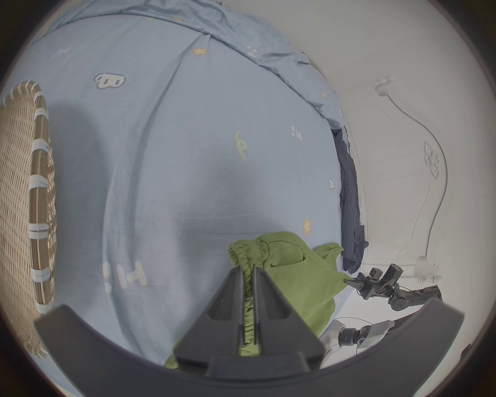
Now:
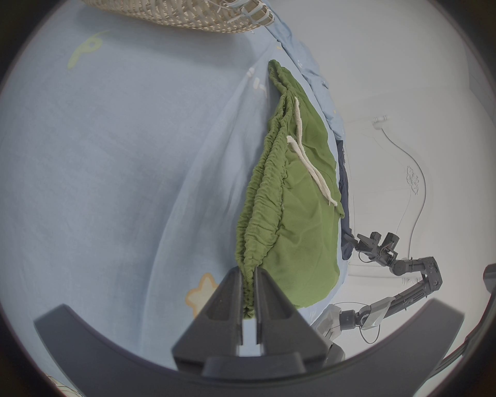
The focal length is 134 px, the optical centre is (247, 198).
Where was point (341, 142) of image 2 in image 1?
[340, 131]
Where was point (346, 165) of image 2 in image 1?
[352, 148]
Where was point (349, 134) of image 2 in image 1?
[349, 107]
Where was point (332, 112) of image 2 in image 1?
[320, 98]
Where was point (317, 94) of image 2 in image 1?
[292, 83]
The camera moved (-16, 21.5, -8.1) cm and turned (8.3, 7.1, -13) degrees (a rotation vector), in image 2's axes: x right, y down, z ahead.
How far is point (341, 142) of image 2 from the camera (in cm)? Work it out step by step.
In image 1: (340, 131)
Lens distortion: too large to triangulate
Depth ≈ 70.2 cm
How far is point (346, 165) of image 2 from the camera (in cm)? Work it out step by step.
In image 1: (352, 148)
Lens distortion: too large to triangulate
Depth ≈ 101.1 cm
